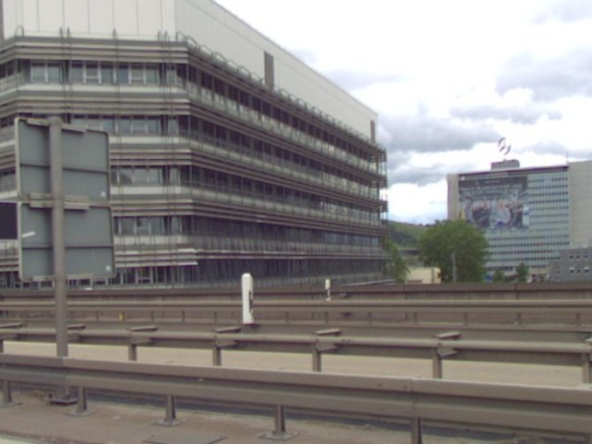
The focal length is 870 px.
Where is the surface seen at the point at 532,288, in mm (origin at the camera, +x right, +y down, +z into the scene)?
(5678, 1626, 22392)

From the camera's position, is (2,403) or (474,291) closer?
(2,403)

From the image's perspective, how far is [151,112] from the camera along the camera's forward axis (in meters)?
75.1

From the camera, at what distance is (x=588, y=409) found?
618 centimetres

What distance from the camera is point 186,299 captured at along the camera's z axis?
28600 millimetres

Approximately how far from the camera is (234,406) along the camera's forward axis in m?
8.80

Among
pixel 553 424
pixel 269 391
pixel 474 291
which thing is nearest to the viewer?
pixel 553 424

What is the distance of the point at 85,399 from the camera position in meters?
9.31

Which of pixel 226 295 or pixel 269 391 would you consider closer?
pixel 269 391

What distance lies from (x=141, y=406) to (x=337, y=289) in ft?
52.8

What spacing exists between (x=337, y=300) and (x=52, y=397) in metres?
15.9

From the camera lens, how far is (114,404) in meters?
9.63

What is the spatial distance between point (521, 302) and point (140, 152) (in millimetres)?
56783

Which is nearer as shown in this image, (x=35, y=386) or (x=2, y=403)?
(x=2, y=403)

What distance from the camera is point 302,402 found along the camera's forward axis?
7316mm

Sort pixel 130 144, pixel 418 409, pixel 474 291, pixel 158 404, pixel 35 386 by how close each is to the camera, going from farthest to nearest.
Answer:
1. pixel 130 144
2. pixel 474 291
3. pixel 35 386
4. pixel 158 404
5. pixel 418 409

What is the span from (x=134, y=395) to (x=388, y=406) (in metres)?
3.78

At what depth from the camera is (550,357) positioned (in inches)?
323

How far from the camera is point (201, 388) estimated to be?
7874 millimetres

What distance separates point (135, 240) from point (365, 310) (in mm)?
52598

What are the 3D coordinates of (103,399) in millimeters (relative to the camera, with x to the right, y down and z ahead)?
(-2230, 1996, 9773)

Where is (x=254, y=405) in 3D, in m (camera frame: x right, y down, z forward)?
(-0.43, 1.81, 8.81)

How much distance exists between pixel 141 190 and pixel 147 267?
674 cm
